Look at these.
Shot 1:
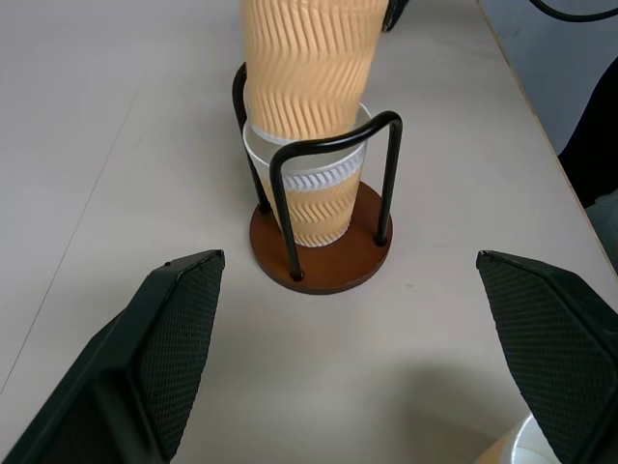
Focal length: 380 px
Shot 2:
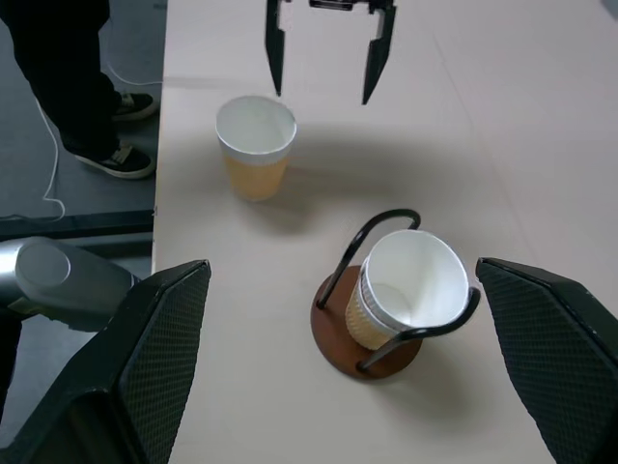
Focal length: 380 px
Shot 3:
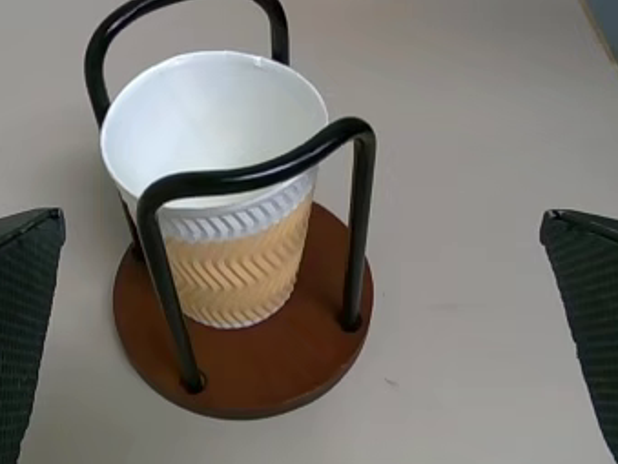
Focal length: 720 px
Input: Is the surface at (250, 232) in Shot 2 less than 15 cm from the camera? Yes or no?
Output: no
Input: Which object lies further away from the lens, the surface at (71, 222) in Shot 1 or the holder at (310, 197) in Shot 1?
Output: the surface at (71, 222) in Shot 1
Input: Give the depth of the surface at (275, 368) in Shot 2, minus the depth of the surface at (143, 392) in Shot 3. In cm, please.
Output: 5.1 cm
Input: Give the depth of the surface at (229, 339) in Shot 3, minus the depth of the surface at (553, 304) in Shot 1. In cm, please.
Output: 20.0 cm
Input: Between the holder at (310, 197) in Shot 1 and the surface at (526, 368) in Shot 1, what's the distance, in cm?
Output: ~14.5 cm
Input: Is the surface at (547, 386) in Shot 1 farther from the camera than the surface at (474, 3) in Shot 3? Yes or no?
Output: no
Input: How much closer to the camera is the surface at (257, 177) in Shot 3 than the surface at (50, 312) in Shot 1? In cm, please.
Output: 7.8 cm
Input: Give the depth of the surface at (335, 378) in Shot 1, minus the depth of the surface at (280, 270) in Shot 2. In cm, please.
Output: -13.8 cm
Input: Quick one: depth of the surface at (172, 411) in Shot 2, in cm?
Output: ~7.4 cm
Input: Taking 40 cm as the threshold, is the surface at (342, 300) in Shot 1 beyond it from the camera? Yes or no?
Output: no
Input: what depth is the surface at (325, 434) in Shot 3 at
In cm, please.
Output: ~26.9 cm
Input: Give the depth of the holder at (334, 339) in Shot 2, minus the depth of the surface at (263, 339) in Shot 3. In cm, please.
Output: 5.8 cm
